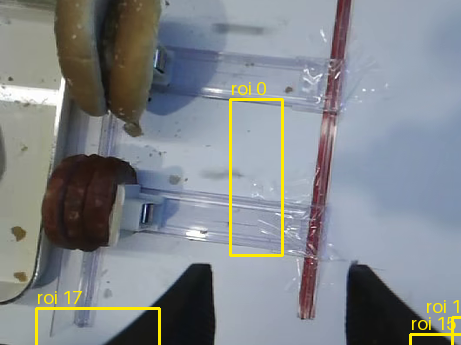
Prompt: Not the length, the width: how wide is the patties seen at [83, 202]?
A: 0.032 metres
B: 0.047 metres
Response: B

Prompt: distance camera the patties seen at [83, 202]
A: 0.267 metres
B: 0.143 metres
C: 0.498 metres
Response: A

